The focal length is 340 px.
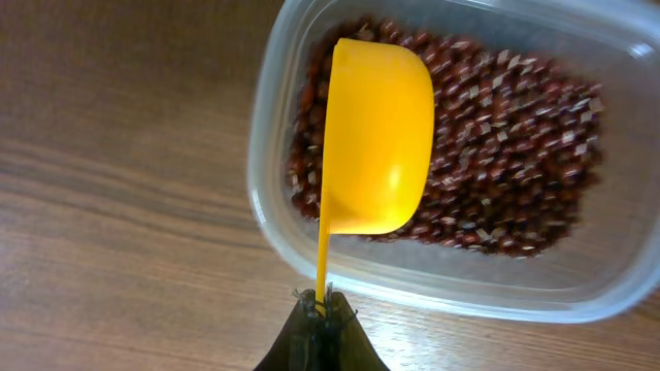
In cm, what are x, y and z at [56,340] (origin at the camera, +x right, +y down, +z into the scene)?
(-15.2, 8.7, 18.6)

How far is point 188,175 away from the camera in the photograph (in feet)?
0.593

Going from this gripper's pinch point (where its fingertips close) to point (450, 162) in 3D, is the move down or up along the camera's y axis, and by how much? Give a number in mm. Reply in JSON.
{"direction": "up", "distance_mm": 45}

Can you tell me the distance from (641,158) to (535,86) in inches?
4.26

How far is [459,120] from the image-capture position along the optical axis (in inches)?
5.82

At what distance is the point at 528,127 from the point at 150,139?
0.187 meters

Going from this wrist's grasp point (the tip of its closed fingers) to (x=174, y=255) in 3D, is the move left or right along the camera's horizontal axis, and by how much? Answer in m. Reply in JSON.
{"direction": "left", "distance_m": 0.084}

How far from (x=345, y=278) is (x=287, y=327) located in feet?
0.406

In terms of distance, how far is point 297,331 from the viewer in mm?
68

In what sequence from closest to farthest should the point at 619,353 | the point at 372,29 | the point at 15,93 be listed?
the point at 372,29 < the point at 15,93 < the point at 619,353

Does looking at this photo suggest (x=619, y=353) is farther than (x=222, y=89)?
Yes

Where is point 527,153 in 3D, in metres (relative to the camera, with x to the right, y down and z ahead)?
(0.092, -0.015, 0.152)

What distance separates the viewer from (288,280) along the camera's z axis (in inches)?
7.53

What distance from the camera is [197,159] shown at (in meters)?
0.180

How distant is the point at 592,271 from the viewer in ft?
0.670

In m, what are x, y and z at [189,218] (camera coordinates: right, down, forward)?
(-0.076, 0.019, 0.183)

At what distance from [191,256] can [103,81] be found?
0.103 meters

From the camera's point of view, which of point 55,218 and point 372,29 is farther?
point 55,218

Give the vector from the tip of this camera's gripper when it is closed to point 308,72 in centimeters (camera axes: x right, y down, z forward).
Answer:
(-0.7, -7.7, 3.2)

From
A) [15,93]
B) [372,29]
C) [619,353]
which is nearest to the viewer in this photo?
[372,29]

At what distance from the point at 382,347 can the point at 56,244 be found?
19.2 centimetres

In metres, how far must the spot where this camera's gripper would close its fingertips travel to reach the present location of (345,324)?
0.024

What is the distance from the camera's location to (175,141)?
7.03 inches

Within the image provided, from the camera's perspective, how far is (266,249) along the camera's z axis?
0.618 feet

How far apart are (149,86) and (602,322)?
0.303 metres

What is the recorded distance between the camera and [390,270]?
0.193m
